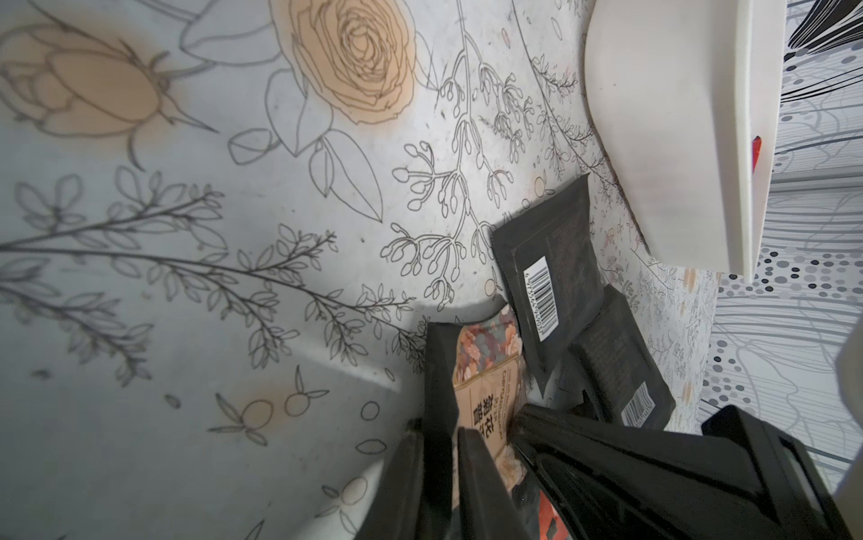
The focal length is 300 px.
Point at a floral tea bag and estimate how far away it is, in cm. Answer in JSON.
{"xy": [486, 374], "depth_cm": 11.6}
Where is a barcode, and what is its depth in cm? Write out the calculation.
Pixel: (541, 268)
Edges: (534, 262), (548, 336)
Size in pixels = sqrt((548 - 534)^2 + (336 - 262)^2) = 75 px
Physical size: about 3.6 cm
Depth = focal length * physical size / size in pixels = 300 * 3.6 / 75 = 14.4 cm
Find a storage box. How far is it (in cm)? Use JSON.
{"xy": [677, 140], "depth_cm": 15.0}
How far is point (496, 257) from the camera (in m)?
0.126
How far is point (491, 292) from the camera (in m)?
0.128
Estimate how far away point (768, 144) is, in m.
0.268
